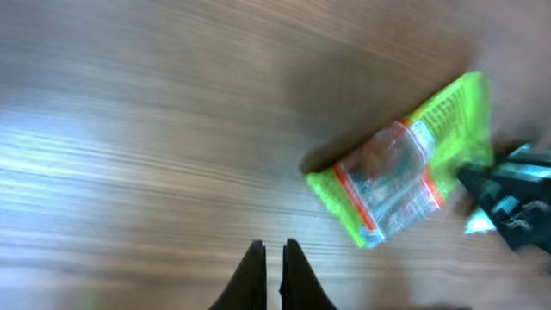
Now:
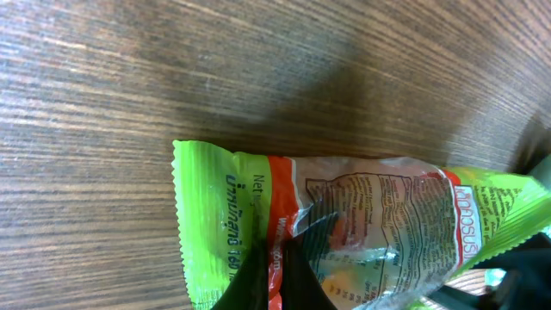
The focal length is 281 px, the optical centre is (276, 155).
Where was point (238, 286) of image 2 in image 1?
on the gripper
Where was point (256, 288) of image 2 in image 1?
on the gripper
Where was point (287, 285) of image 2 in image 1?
on the gripper
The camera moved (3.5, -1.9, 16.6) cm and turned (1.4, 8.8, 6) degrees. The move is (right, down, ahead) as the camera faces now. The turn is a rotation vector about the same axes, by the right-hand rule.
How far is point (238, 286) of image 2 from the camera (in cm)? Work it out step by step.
In image 1: it moves with the camera, so can't triangulate
Depth ~ 6.3 cm
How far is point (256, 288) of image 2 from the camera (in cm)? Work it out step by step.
In image 1: it moves with the camera, so can't triangulate
Depth ~ 6.4 cm
